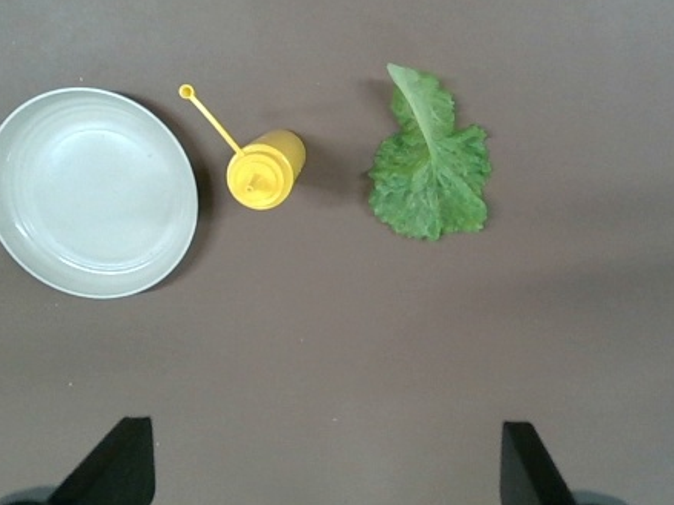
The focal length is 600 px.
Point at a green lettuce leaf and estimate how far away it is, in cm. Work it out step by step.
Pixel: (430, 165)
Endpoints: (420, 238), (446, 89)
Size in pixels = sqrt((446 - 420)^2 + (238 - 89)^2) = 151 px
Actual size: about 14.0 cm
Distance from the camera = focal length * actual size / size in pixels = 600 * 14.0 / 151 = 55.6 cm
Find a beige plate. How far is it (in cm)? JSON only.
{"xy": [89, 191], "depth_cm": 56.5}
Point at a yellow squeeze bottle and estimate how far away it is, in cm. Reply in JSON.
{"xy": [264, 171], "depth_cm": 41.5}
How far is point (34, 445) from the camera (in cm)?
63.4
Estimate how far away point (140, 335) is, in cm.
60.5
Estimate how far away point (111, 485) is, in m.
0.125
